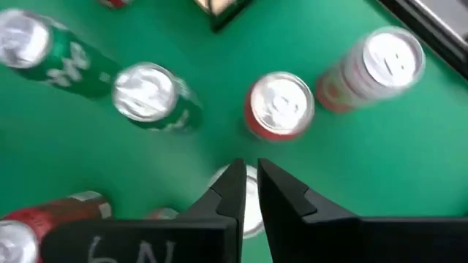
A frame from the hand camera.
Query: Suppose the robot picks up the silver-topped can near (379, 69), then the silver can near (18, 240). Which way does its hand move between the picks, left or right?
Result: left
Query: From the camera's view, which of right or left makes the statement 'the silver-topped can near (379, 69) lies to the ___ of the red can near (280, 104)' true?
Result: right
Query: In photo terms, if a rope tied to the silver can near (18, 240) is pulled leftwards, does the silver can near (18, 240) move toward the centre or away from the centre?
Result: away from the centre
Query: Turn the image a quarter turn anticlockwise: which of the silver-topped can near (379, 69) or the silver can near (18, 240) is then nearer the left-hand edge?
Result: the silver-topped can
